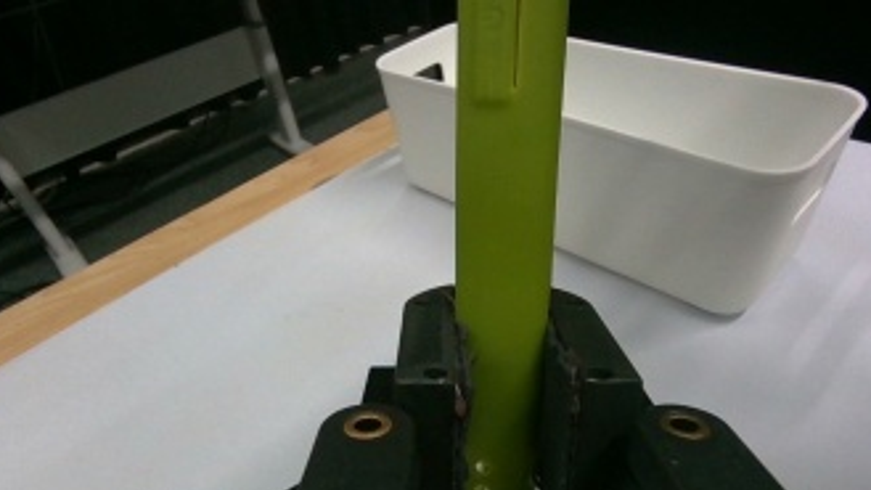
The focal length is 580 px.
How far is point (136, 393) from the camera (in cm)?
32.6
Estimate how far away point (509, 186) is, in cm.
8.3
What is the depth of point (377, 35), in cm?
246.1
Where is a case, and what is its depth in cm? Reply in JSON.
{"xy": [509, 266], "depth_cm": 8.7}
